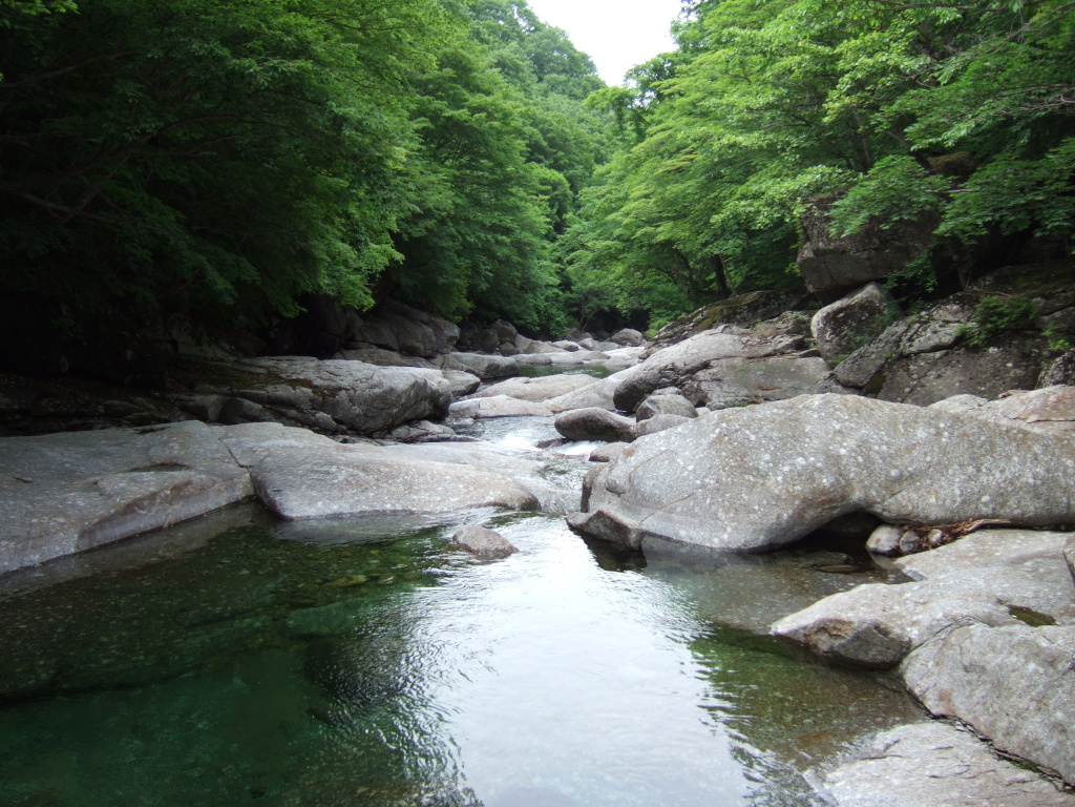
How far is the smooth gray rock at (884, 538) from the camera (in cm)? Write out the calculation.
Endpoints: (866, 541), (899, 541)
True span ≈ 26.9 cm
Span in the image = 899 - 866 = 33 px
Focal length ≈ 670 px
Distance from the camera = focal length · true span / span in the image = 670 · 26.9 / 33 = 546.2 cm
